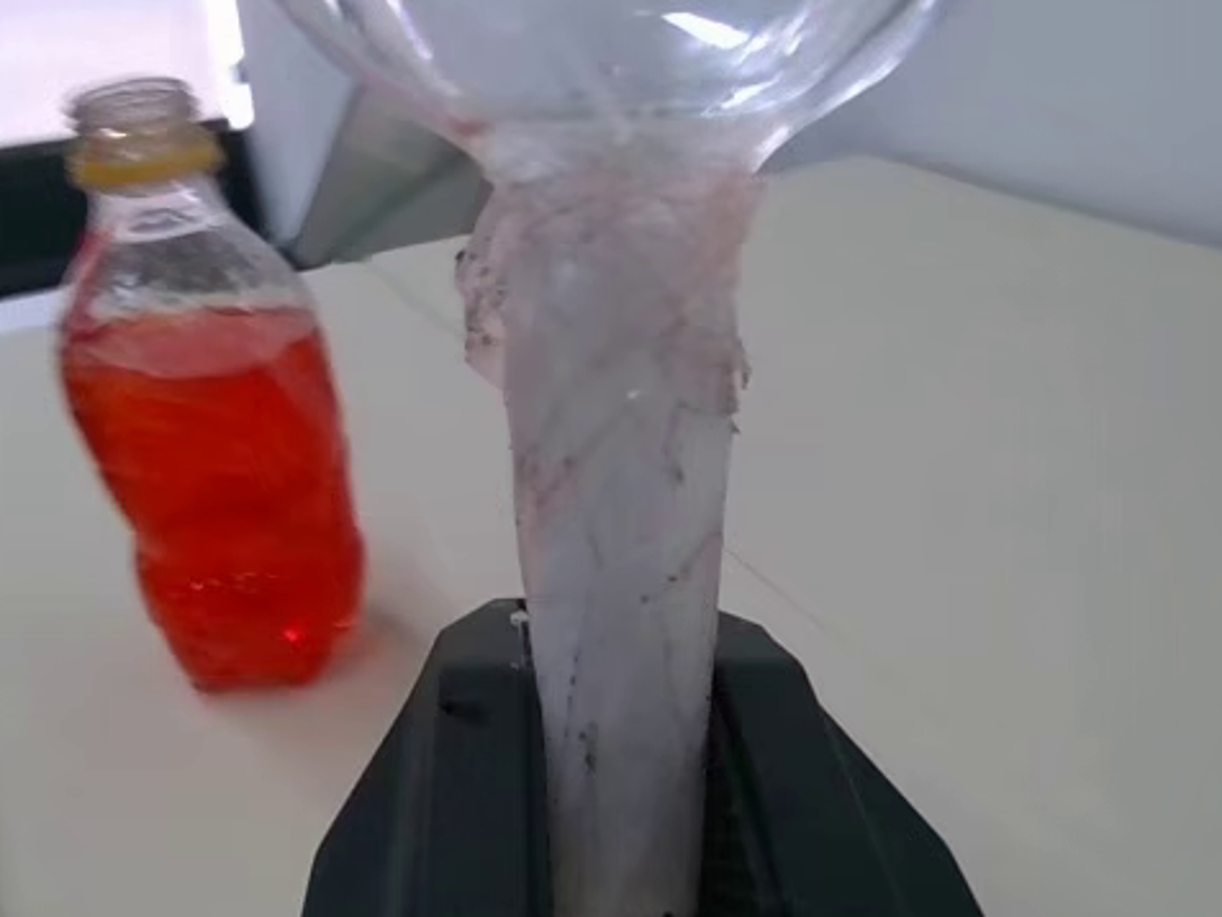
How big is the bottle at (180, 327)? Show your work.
Actual size: about 15.9 cm
Edges: (94, 90), (308, 679)
Size in pixels = sqrt((308 - 94)^2 + (679 - 90)^2) = 627 px
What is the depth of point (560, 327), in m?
0.07
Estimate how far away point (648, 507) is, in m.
0.07
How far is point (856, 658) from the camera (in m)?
0.30
